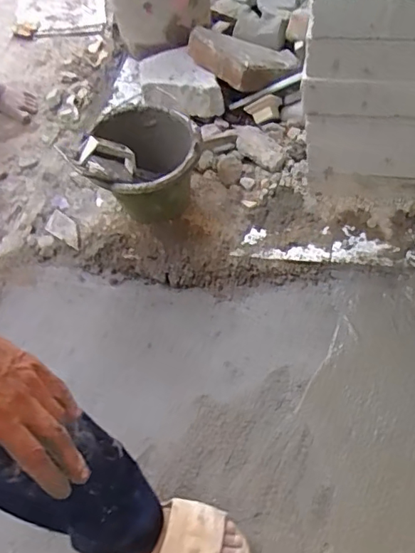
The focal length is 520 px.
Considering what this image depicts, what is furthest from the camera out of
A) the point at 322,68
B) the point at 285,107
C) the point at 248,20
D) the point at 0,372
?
the point at 248,20

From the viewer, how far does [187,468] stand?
908mm

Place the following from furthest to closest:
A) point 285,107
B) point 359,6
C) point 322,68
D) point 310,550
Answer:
point 285,107, point 322,68, point 359,6, point 310,550

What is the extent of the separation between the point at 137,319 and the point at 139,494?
1.457ft

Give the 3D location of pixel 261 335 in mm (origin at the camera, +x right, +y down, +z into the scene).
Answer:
(115, 126, 1058)

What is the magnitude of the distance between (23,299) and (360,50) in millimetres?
862

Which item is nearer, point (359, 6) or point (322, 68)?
point (359, 6)

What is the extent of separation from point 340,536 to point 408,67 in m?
0.84

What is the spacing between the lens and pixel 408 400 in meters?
0.90

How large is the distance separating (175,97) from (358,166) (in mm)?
511

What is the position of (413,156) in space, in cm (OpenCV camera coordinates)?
(44.8, -25.5, 110.2)

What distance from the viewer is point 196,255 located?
3.860 feet

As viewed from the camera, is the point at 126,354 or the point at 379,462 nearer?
the point at 379,462

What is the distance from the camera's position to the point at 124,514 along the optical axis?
2.430 ft

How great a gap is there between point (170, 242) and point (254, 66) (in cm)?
49.9

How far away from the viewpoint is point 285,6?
1.59 m

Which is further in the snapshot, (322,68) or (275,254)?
(275,254)

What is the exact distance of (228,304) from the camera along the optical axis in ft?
3.71

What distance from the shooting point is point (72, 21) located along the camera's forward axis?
2024 millimetres

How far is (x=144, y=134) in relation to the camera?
1228 millimetres

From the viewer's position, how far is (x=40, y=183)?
56.51 inches

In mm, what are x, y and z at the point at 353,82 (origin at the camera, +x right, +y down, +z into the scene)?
(282, -361, 999)

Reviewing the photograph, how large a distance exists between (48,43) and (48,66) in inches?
5.28
